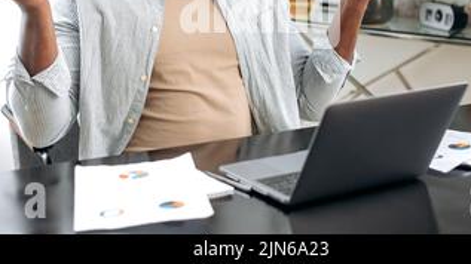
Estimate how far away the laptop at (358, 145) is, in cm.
111.3
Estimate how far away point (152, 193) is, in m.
1.145
